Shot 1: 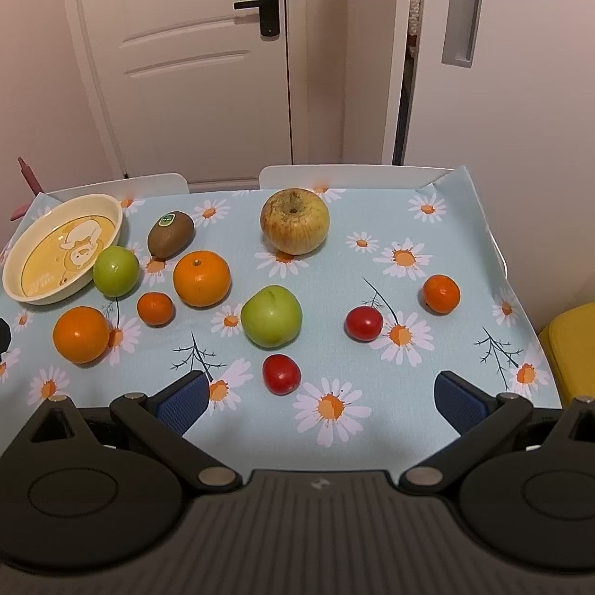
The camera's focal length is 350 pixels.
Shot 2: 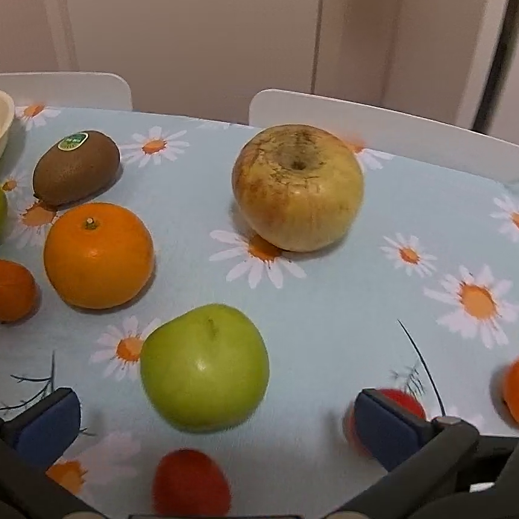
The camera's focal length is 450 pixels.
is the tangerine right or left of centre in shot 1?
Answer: right
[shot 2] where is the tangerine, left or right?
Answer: left
